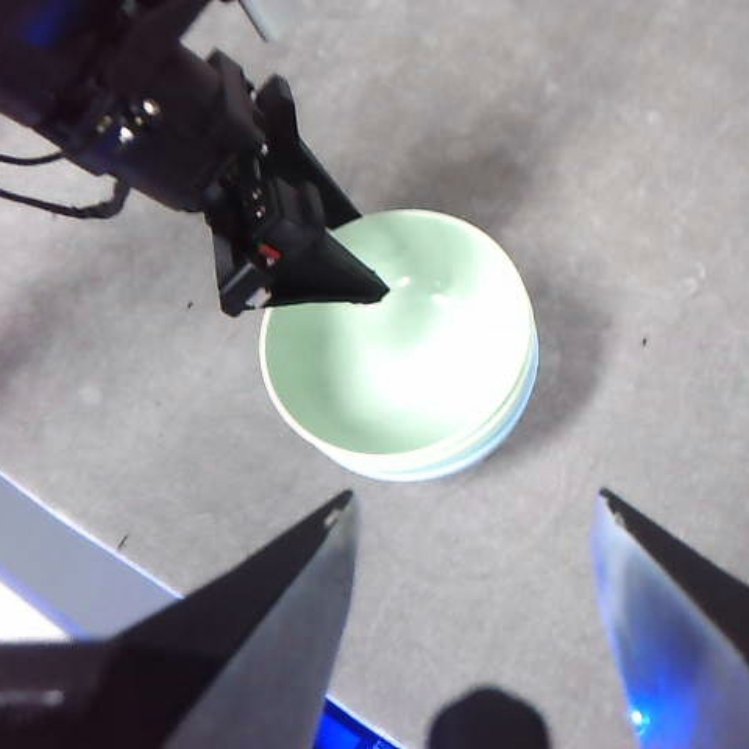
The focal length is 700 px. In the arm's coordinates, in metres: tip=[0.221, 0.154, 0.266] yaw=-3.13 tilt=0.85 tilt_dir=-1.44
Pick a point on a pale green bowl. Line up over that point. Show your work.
Pale green bowl: at (387, 383)
Where the gripper would land: (534, 648)
Offset right in the picture ≈ -0.078 m
Offset up in the picture ≈ 0.139 m
Picture right, in the arm's axes = (cos(yaw), sin(yaw)) = (cos(-3.13), sin(-3.13)) = (-1.000, -0.012)
Picture up, in the arm's axes = (-sin(yaw), cos(yaw)) = (0.012, -1.000)
Move = offset right × picture right + offset up × picture up = -0.078 × (-1.000, -0.012) + 0.139 × (0.012, -1.000) = (0.080, -0.138) m
Target = tip + move = (0.221, 0.154) + (0.080, -0.138) = (0.301, 0.016) m
Distance to move = √(0.080² + (-0.138)²) = 0.160 m
Lined up already (within 0.02 m)? 0.160 ≥ 0.02, so no
